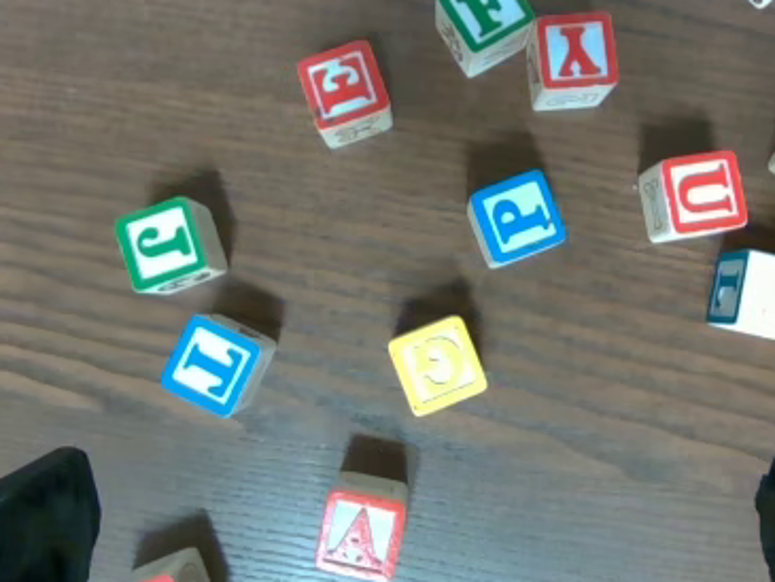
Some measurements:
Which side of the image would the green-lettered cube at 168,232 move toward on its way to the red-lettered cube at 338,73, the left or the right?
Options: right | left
right
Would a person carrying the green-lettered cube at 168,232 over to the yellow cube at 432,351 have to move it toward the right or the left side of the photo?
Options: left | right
right
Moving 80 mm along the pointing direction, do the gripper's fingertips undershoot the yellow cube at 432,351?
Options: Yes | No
Yes
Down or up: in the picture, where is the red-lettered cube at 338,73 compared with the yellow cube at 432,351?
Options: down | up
up
